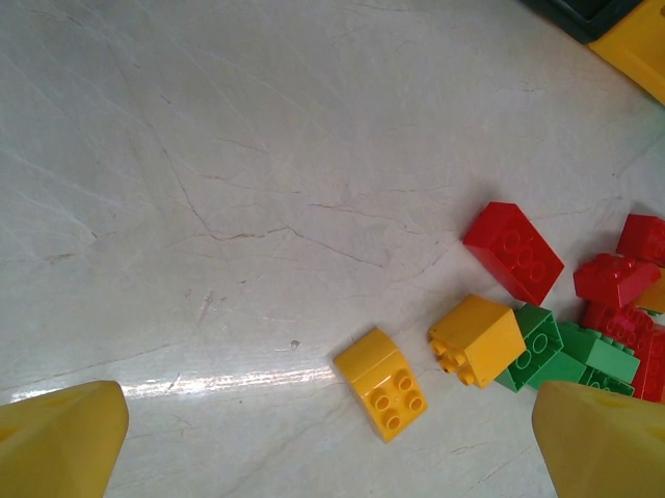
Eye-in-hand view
- From the camera's view, is the gripper positioned to the right of the red lego near (502,238)? Format: JSON
- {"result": false}
- In the image, going from the red lego near (502,238) to the yellow cube near (476,339), is the direction up or down? Format: JSON
- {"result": "down"}
- In which horizontal direction must the yellow cube near (476,339) be translated to be centred in the frame? Format: JSON
- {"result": "left"}
- Can you tell me whether moving the gripper 6 cm forward would leave its fingertips short of the red lego near (502,238)? Format: JSON
- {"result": true}
